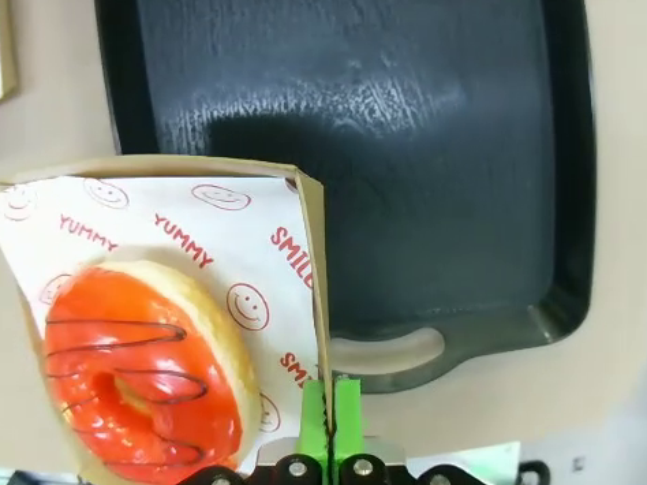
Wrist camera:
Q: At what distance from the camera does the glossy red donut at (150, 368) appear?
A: roughly 15.4 centimeters
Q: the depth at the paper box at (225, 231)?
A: roughly 14.5 centimeters
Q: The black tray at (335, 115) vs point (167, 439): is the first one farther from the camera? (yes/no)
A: yes
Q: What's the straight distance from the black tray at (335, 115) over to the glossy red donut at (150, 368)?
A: roughly 19.3 centimeters
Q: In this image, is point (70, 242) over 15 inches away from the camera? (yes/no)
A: no
